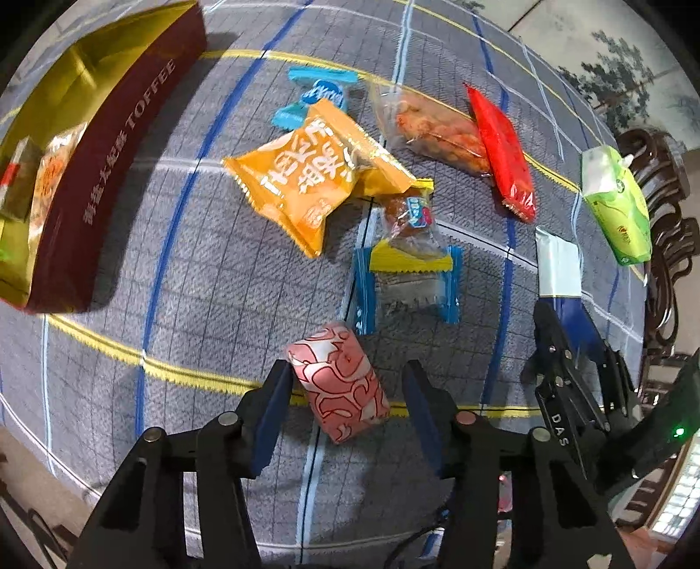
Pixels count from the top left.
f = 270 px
Does the pink-patterned snack at (346,396) fit in 0.02 metres of space side to side? Return JSON.
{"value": false}

How far does the camera sit from the orange packet at (302,174), in meters? Return JSON.
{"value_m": 0.109}

